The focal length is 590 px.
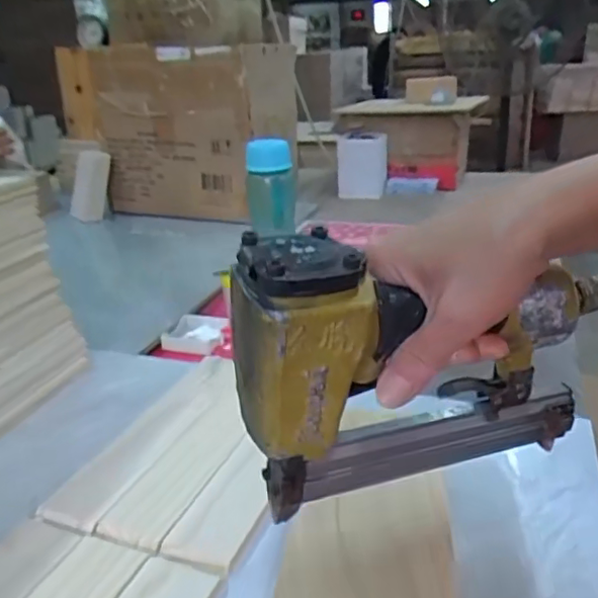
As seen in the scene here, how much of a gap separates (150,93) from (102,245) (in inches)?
14.12

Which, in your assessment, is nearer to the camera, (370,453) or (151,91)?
(370,453)

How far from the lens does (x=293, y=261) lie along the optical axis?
25.5cm

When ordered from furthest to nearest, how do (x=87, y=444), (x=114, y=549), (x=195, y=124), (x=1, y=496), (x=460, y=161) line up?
(x=460, y=161) → (x=195, y=124) → (x=87, y=444) → (x=1, y=496) → (x=114, y=549)

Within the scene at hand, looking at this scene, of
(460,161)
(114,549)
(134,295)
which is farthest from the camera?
(460,161)

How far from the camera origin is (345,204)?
150.5 centimetres

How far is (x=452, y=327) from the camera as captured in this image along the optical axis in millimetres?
283

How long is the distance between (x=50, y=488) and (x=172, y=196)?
0.916 metres

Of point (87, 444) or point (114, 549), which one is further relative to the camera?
point (87, 444)

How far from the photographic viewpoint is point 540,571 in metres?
0.412

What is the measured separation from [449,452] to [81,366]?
0.473 m

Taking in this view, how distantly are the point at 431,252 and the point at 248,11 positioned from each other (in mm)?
1548

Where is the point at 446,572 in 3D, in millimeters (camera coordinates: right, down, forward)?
(88, 162, 349)

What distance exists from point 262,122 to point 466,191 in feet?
2.039

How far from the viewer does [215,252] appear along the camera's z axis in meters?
1.053

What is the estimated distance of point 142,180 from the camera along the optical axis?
4.375 feet

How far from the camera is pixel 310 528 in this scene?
35.4 cm

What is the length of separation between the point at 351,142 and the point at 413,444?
48.07 inches

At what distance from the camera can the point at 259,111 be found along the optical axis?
1.287m

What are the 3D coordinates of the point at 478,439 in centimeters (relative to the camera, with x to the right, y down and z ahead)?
(11.3, 8.9, 37.1)

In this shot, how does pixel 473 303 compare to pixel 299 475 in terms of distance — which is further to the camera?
pixel 299 475

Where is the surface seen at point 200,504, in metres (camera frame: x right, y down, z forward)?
(-0.079, 0.165, 0.473)

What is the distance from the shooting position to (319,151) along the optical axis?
2505 mm
